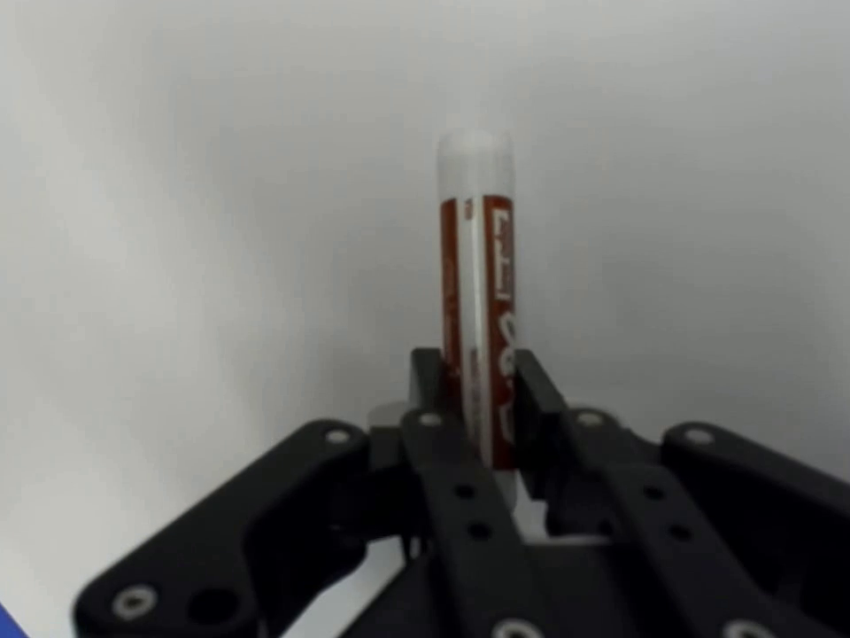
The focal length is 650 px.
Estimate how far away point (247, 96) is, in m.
0.178
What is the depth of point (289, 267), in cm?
19.5
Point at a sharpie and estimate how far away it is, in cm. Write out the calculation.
Pixel: (476, 248)
Endpoints: (442, 300), (515, 299)
Apparent size = sqrt((515 - 442)**2 + (300 - 299)**2) = 73 px
Actual size ~ 1.7 cm
Distance = focal length * actual size / apparent size = 650 * 1.7 / 73 = 15.1 cm
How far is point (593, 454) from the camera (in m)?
0.115
